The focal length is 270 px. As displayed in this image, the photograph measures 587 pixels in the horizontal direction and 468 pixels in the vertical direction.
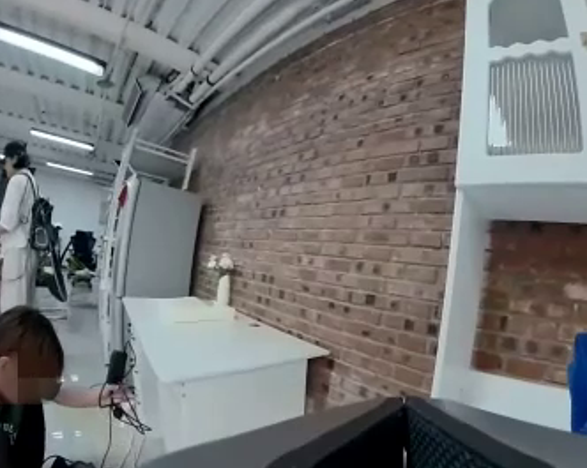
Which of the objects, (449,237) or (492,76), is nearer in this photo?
(492,76)

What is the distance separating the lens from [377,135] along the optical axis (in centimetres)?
104.6

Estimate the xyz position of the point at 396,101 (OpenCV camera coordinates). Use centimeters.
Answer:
(38.5, -56.1, 100.4)

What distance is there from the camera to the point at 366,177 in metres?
1.044

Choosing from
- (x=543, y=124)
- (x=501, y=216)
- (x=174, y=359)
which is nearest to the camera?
(x=543, y=124)

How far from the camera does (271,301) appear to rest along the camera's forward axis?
1400 millimetres

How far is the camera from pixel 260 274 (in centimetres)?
151.0

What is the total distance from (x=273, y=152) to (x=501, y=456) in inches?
67.48

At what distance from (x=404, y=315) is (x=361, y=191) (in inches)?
20.34

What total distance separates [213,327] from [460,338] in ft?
3.481

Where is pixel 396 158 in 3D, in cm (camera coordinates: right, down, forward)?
(37.0, -29.7, 94.8)

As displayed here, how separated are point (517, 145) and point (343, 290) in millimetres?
803

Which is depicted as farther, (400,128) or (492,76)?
(400,128)

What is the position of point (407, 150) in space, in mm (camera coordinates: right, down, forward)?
(399, -320, 915)

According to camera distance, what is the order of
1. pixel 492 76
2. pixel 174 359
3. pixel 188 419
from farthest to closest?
1. pixel 174 359
2. pixel 188 419
3. pixel 492 76

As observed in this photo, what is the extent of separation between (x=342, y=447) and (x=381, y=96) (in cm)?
126.4

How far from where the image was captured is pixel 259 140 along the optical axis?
1.841m

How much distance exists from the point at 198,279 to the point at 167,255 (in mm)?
307

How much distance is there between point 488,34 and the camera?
44.1cm

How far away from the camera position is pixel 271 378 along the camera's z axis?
2.854 feet

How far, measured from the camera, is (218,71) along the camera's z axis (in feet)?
7.274

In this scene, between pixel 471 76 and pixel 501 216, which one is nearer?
pixel 471 76

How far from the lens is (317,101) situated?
4.693 ft
